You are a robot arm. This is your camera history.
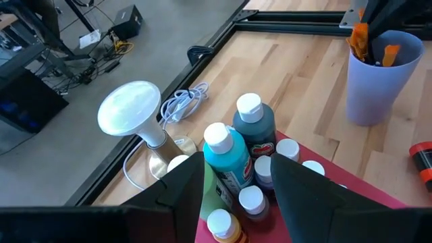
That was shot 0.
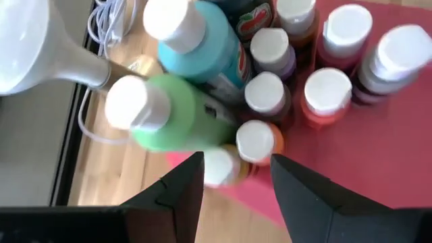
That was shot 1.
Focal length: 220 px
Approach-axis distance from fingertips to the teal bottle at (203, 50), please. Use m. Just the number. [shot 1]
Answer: 0.038
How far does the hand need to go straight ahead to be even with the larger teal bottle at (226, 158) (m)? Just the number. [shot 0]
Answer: 0.112
